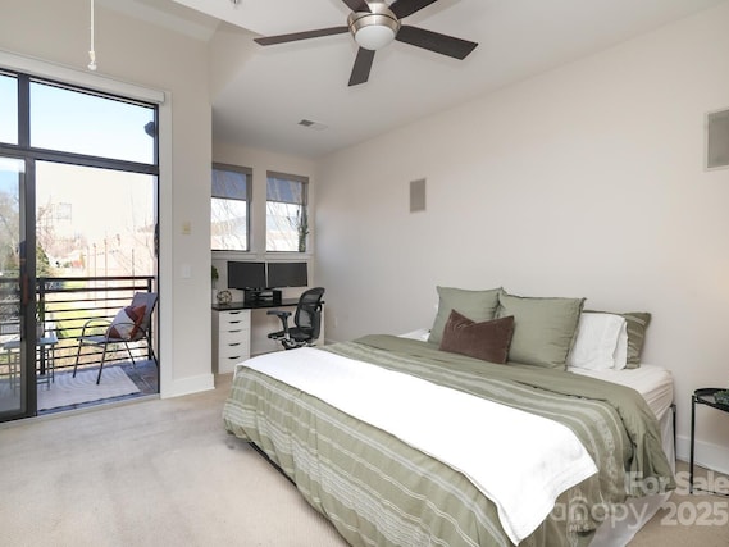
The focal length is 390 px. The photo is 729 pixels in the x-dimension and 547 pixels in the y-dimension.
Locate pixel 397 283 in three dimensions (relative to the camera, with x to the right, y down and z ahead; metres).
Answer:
(0.37, 0.12, 4.47)

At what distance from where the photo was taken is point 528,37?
8.76 ft

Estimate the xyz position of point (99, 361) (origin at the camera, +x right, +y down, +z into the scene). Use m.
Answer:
(-3.25, 1.08, 4.62)

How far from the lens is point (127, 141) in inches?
134

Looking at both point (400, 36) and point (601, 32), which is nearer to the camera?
point (400, 36)

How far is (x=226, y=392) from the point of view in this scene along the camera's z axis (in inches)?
145

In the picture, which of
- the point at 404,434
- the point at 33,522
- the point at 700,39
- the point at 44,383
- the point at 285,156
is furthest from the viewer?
the point at 285,156

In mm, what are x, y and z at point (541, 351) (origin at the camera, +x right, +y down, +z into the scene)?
(1138, 506, 2563)

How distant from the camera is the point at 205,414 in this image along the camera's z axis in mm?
3142

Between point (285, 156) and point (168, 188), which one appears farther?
point (285, 156)

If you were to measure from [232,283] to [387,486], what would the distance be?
3618 millimetres

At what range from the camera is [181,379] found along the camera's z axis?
3601 millimetres

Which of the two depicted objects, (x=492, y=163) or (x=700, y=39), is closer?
(x=700, y=39)

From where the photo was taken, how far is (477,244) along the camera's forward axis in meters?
3.68

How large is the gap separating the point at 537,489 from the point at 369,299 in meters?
3.61

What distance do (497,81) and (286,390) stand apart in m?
2.97

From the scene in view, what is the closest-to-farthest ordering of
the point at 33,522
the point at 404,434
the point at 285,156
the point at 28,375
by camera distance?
the point at 404,434 < the point at 33,522 < the point at 28,375 < the point at 285,156

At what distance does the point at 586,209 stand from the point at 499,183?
77 centimetres

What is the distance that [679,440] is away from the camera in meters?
2.58

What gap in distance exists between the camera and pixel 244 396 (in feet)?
8.19

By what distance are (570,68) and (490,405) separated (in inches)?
107

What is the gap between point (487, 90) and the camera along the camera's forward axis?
3479 millimetres

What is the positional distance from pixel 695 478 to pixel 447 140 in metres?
3.16
